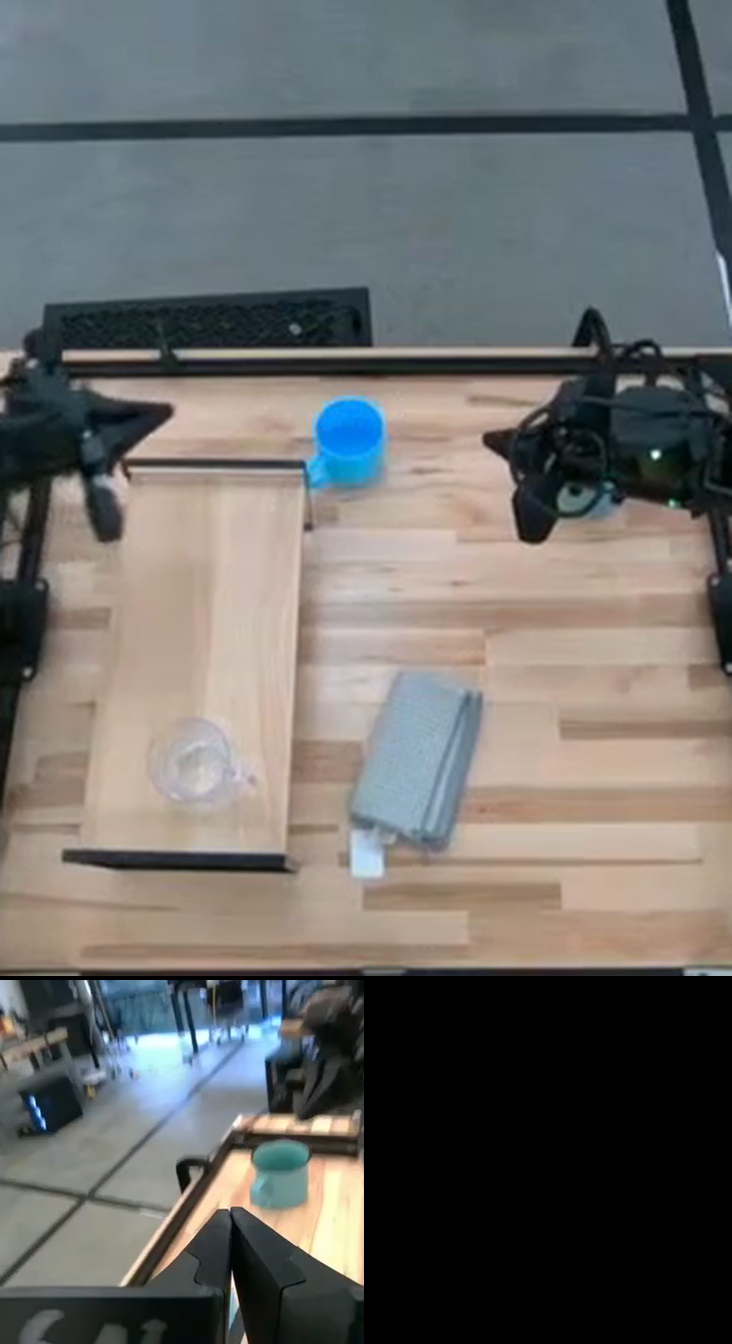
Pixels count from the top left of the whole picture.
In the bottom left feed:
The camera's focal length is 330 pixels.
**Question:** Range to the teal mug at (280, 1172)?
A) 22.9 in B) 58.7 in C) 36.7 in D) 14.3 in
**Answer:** A)

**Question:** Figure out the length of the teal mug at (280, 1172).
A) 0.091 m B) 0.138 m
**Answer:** B)

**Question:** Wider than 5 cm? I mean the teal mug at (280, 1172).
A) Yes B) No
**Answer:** A)

